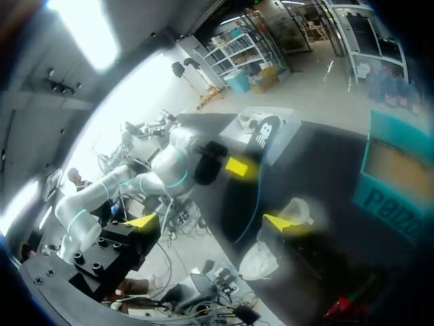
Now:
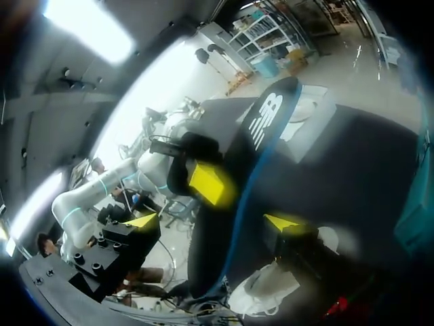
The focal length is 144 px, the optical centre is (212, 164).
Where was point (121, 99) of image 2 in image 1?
[96, 108]
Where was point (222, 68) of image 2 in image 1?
[196, 82]
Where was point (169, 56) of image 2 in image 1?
[146, 68]
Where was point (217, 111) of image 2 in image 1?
[194, 125]
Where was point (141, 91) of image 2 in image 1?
[116, 101]
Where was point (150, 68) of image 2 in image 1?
[128, 78]
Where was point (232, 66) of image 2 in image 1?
[205, 81]
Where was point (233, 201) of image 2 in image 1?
[254, 171]
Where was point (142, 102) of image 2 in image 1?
[116, 112]
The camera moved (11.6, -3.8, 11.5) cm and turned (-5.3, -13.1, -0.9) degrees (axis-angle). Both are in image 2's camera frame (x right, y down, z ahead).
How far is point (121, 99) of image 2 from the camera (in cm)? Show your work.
In image 1: (96, 108)
Lens distortion: too large to triangulate
Depth ≈ 337.6 cm
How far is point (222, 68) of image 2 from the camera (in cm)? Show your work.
In image 1: (196, 82)
Lens distortion: too large to triangulate
Depth ≈ 388.0 cm
